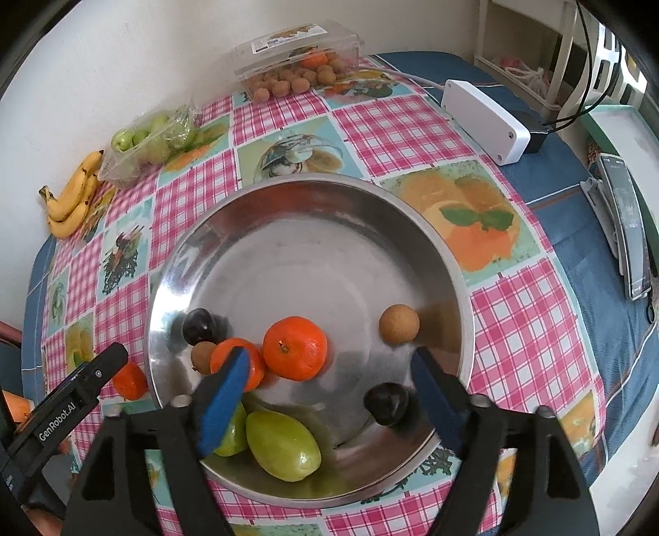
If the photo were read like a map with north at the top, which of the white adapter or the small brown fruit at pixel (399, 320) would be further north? the white adapter
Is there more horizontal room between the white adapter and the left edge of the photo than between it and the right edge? yes
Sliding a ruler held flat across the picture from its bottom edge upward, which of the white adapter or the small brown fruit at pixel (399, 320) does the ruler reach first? the small brown fruit
